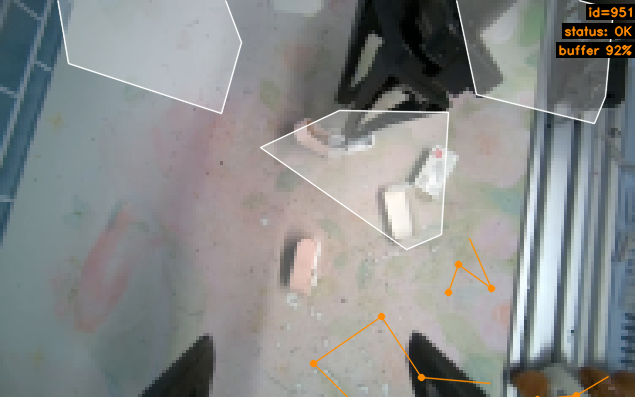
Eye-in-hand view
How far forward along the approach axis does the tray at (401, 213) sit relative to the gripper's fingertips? 184mm
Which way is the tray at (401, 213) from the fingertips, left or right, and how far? Right: 117mm
